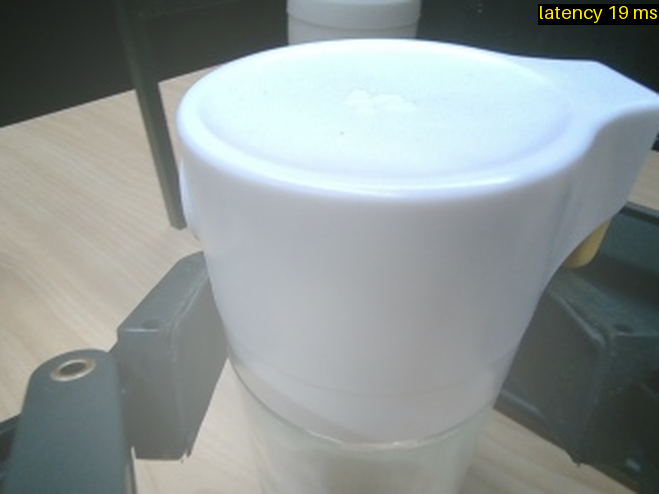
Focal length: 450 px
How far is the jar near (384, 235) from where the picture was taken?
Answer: 42 mm
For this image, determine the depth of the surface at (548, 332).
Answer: 76 mm
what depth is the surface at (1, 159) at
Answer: 367 mm
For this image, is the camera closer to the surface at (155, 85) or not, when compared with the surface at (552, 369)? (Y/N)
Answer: N
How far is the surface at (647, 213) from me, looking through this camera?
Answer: 295 mm
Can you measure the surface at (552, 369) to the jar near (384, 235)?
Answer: 50 mm
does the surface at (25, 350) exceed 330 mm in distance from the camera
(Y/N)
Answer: N
